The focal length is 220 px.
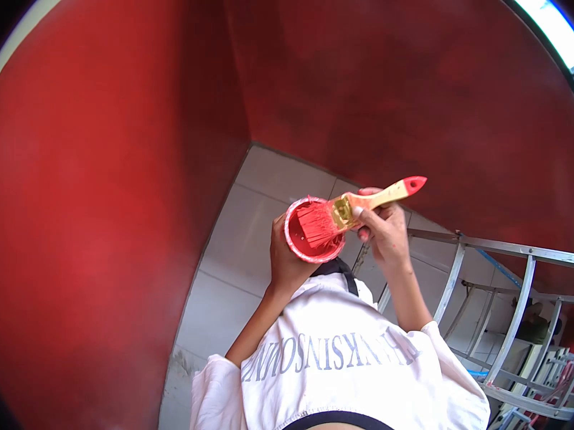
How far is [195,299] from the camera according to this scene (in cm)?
123.4

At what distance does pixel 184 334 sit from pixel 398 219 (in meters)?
1.461

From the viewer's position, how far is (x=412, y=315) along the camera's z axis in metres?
0.293

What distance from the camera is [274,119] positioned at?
3.304 ft

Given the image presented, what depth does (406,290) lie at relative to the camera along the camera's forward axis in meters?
0.288

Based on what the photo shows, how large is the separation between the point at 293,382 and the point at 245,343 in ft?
0.638

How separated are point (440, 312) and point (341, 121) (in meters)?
0.828

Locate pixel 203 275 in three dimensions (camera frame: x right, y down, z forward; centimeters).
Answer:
(-51.8, 37.0, 126.8)

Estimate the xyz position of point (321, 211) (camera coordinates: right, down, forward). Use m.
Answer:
(0.048, -0.005, 0.305)

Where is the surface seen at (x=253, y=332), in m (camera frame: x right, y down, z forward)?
(-0.061, 0.212, 0.356)

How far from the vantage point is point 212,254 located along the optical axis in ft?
4.207

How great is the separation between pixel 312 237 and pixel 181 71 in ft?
2.001

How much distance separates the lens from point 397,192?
282mm

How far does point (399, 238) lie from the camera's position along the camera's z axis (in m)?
0.271

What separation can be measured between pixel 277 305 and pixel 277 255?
0.301 ft

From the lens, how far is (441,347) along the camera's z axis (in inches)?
8.54

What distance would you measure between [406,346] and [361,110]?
2.606ft

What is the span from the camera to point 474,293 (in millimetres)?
1113
